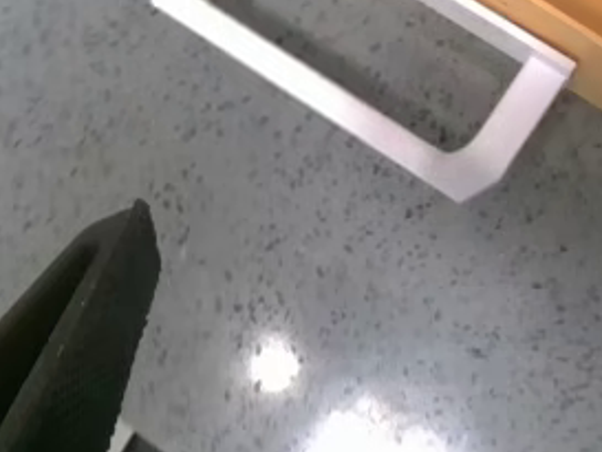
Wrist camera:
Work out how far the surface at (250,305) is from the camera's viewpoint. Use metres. 0.294 metres
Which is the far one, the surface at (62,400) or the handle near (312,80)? The handle near (312,80)
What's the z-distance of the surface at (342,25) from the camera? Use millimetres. 288 millimetres
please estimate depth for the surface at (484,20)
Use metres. 0.230 metres
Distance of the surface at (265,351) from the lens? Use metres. 0.291 metres
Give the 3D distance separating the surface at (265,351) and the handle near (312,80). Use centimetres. 11.0 centimetres
